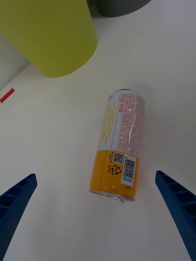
Operator: In terms of distance from the camera, does the spot at pixel <79, 20> exceed the can at <120, 146>? (yes/no)
Robot: Yes
Operator: distance from camera to the spot at pixel <24, 157>?
Robot: The image puts the spot at pixel <24, 157> at a depth of 12in.
Operator: Find the distance between the spot at pixel <127, 218> and the can at <120, 146>.
Robot: As the crow flies, the spot at pixel <127, 218> to the can at <120, 146> is 3in.
Operator: Depth check: is the spot at pixel <127, 218> in front of the spot at pixel <96, 100> from the camera's point of view? (yes/no)
Robot: Yes
